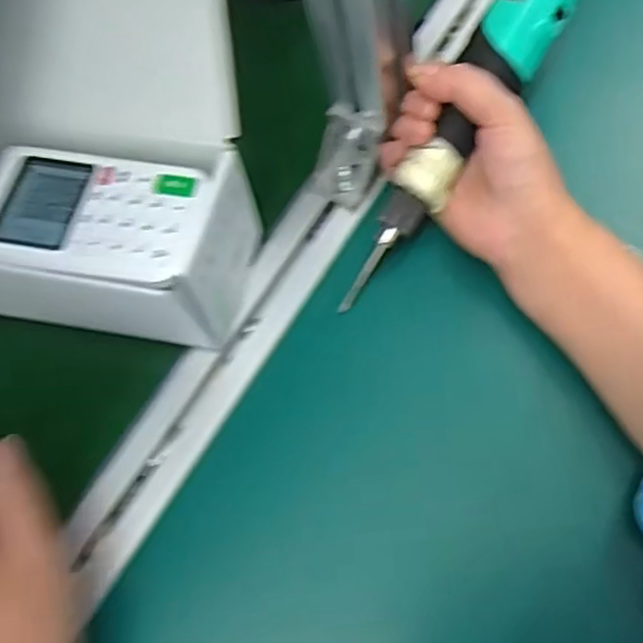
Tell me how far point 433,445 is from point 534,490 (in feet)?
0.21

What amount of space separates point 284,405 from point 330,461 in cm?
4.4

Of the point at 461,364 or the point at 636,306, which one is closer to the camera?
the point at 636,306

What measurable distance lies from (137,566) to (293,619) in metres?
0.09

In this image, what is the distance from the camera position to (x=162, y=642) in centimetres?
36.3

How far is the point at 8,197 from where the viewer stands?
0.39m

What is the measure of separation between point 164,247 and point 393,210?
12.7cm

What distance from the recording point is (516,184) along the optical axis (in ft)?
1.16

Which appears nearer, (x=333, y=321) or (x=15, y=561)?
(x=15, y=561)

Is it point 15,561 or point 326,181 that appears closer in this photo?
point 15,561

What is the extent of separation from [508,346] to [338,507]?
14.0 cm

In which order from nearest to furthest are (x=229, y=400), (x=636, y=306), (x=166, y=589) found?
1. (x=636, y=306)
2. (x=166, y=589)
3. (x=229, y=400)

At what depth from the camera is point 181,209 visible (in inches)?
14.73

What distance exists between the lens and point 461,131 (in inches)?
14.79

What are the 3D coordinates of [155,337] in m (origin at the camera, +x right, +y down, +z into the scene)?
(-0.094, 0.011, 0.414)

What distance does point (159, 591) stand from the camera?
0.37 m

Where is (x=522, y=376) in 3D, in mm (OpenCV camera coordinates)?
(121, 34, 395)

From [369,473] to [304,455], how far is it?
0.133 feet

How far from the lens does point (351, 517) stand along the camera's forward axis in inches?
15.91

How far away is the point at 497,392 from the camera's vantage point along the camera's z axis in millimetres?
400

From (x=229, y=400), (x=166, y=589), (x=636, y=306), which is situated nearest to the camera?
(x=636, y=306)

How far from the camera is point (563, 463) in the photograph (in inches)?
14.82

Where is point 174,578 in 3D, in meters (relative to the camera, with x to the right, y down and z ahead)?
(-0.078, 0.141, 0.375)
